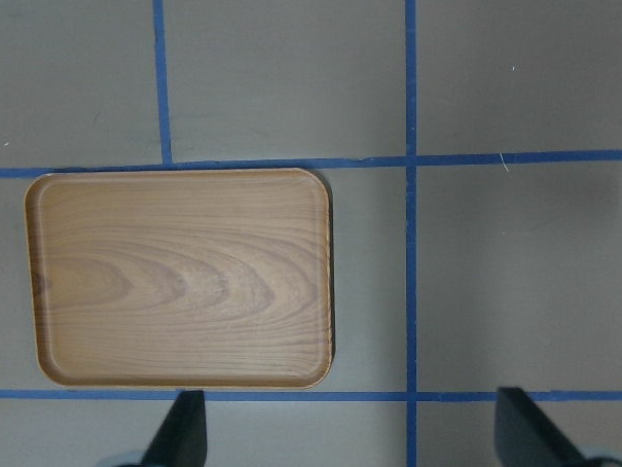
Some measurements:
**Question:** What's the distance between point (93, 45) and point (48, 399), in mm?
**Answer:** It comes to 375 mm.

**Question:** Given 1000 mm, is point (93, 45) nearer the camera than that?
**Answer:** yes

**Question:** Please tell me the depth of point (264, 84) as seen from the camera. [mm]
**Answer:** Looks like 462 mm.

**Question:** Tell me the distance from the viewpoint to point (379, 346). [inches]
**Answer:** 19.1 in or so.

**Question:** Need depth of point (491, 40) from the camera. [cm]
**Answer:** That's 44.3 cm.

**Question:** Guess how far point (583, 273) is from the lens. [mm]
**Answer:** Somewhere near 463 mm.

